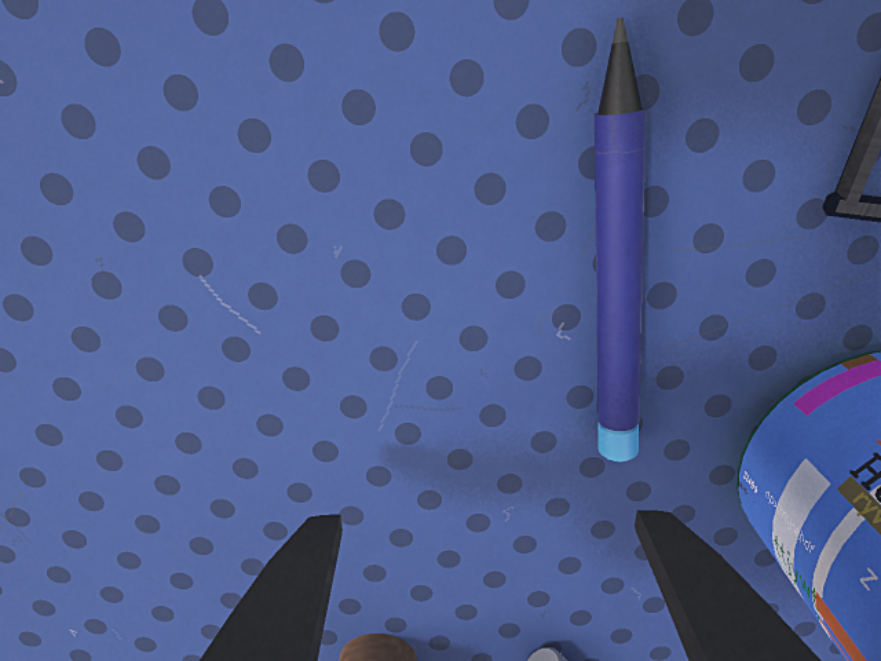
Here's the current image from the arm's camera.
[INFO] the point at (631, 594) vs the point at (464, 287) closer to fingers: point at (464, 287)
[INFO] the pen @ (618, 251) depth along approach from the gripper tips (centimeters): 2
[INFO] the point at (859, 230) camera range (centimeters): 13
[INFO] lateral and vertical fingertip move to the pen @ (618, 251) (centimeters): right: 3, up: 6
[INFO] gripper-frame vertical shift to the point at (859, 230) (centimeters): up: 6
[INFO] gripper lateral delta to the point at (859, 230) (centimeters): right: 8
